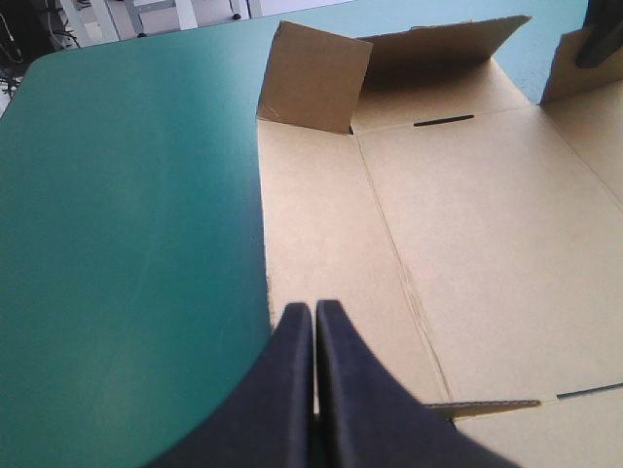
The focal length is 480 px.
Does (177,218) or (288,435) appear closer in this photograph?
(288,435)

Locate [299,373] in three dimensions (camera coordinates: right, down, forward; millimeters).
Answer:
(-2, 29, 84)

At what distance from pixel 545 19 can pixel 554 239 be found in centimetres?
38.4

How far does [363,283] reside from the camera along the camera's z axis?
12.88 inches

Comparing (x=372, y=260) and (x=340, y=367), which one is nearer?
(x=340, y=367)

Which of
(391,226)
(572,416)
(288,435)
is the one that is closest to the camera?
(288,435)

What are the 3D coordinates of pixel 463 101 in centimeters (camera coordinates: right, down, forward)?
(15.3, -10.6, 47.6)

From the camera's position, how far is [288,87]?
413 millimetres

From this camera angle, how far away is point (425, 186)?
39.4 centimetres

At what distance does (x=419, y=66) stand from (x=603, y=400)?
0.363 meters

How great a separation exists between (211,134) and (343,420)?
0.434m

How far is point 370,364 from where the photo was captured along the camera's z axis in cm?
8.6

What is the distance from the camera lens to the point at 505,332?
29.9 centimetres

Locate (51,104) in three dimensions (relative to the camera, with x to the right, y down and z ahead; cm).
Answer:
(-28.6, -11.7, 54.1)

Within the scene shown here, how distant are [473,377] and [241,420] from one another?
24.3cm

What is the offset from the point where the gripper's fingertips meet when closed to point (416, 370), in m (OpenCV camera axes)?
(0.062, 0.063, 0.164)

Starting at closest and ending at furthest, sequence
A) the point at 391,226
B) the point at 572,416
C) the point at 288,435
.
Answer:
the point at 288,435 → the point at 572,416 → the point at 391,226

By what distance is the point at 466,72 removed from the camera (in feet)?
1.689

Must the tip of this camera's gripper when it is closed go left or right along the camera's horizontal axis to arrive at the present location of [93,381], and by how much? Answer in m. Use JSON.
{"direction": "left", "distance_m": 0.131}

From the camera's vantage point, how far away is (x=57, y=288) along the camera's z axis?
347 millimetres

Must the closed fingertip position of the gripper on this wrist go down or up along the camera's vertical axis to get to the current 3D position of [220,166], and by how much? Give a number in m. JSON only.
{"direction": "up", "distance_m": 0.071}

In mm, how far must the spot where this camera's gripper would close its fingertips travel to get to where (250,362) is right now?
189

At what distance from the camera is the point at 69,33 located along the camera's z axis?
2108 mm

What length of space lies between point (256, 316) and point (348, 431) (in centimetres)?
25.9

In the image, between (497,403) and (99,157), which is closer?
(497,403)

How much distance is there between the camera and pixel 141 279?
13.69 inches

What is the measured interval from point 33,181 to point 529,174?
432 mm
